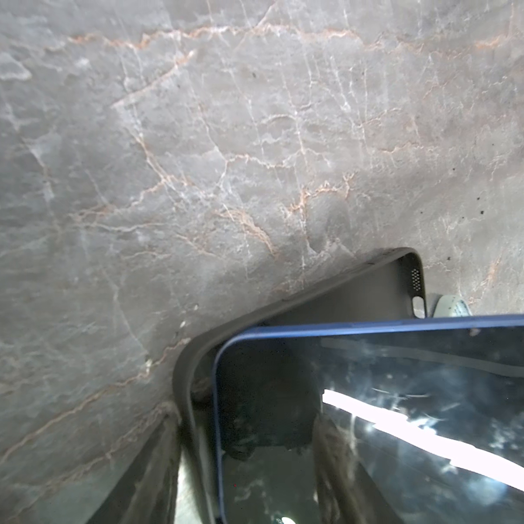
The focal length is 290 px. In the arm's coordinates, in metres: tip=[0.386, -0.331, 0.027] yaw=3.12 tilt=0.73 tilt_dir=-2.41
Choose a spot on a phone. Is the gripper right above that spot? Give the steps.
Phone: pixel (379, 421)
Going straight down, the gripper lands at: (242, 427)
Error right in the picture ≈ 0.036 m
Error up in the picture ≈ 0.002 m
Picture right, in the arm's axes = (cos(yaw), sin(yaw)) = (cos(3.12), sin(3.12)) = (-1.000, 0.022)
Picture up, in the arm's axes = (-sin(yaw), cos(yaw)) = (-0.022, -1.000)
Move = error right × picture right + error up × picture up = 0.036 × (-1.000, 0.022) + 0.002 × (-0.022, -1.000) = (-0.036, -0.001) m
Goal = tip + move = (0.386, -0.331) + (-0.036, -0.001) = (0.350, -0.332) m
Length of the move = √((-0.036)² + (-0.001)²) = 0.036 m
Lined up (within 0.02 m)? 0.036 ≥ 0.02, so no
